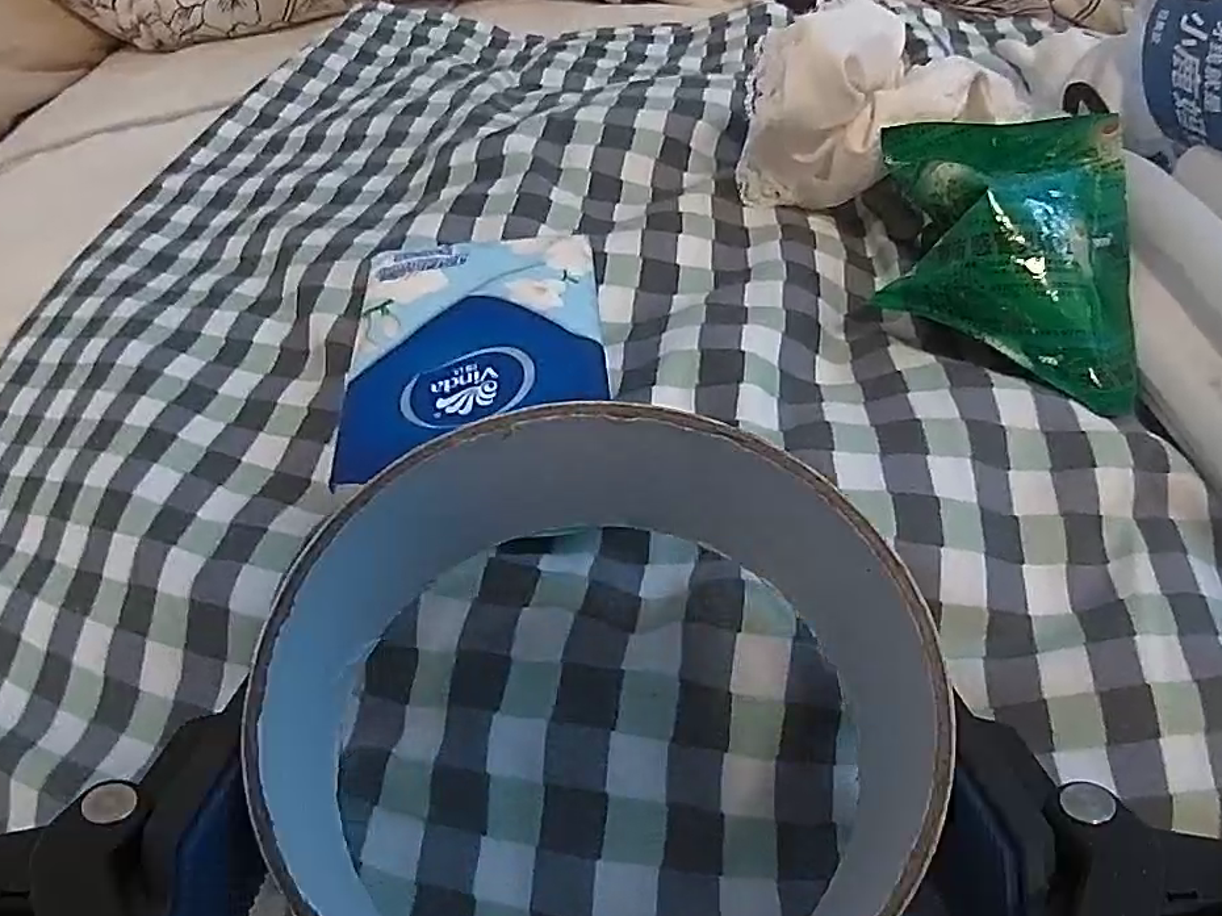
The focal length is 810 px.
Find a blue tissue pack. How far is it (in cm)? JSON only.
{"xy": [477, 330], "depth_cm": 16.0}
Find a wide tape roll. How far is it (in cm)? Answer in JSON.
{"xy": [557, 467], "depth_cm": 10.8}
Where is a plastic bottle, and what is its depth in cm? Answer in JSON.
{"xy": [1221, 57], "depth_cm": 16.8}
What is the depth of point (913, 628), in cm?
8.6
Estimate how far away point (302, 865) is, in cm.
7.4
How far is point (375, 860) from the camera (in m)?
0.108
